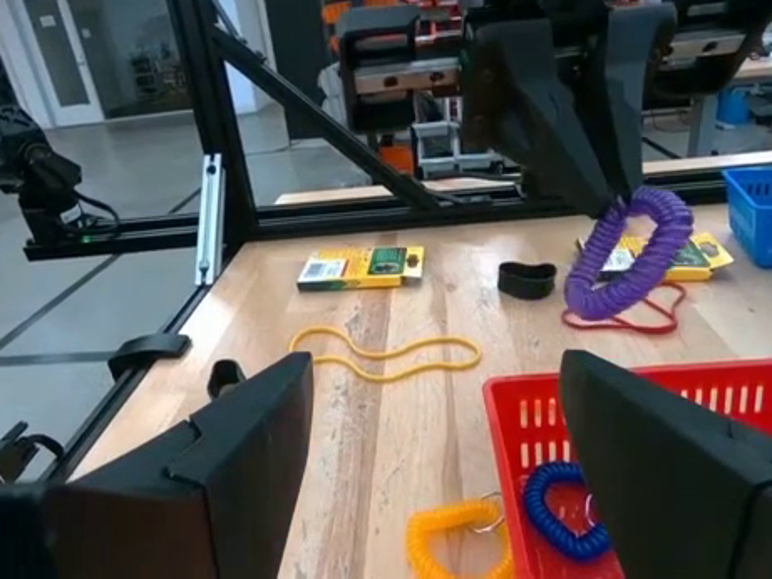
Report the depth value at the blue coil at x=586, y=546. Report lengths in mm.
232
Identify whether the blue coil at x=586, y=546 is left or right of the gripper in the image.
right
